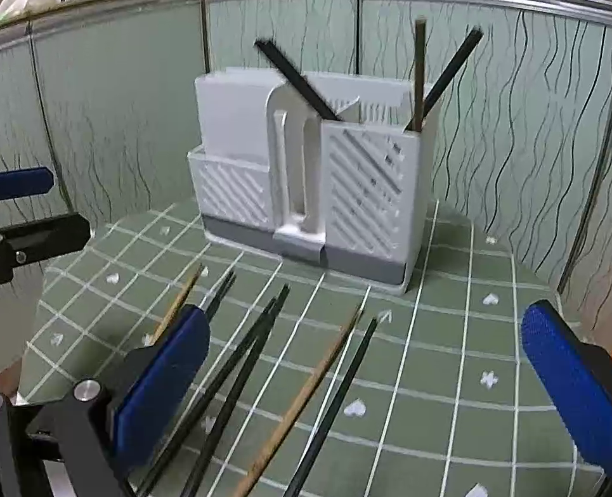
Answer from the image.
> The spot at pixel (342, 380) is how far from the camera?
about 12 inches
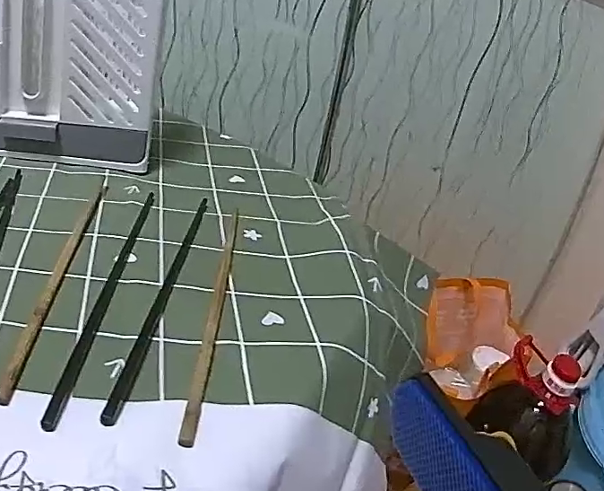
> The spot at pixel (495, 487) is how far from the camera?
about 3 inches
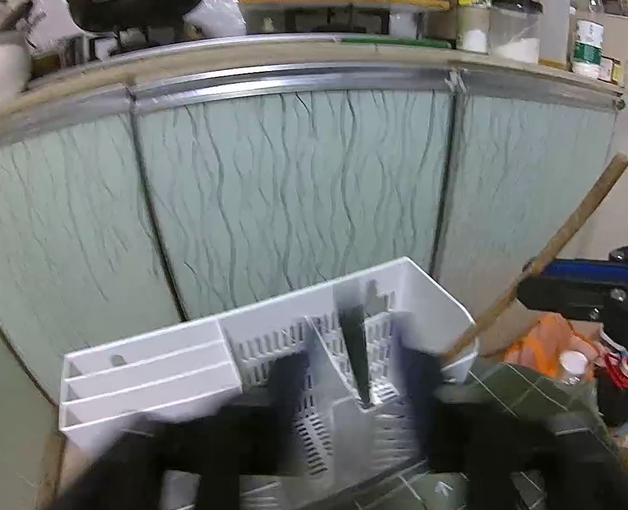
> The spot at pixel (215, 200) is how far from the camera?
about 19 inches
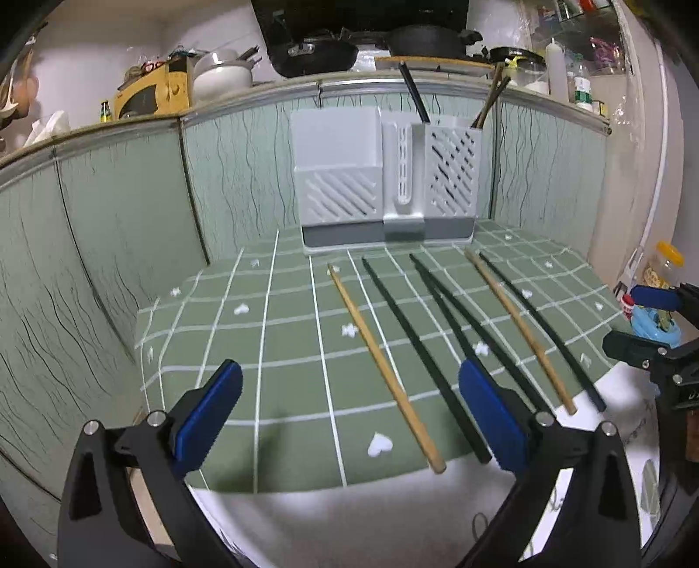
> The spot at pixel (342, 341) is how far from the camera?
about 8 inches
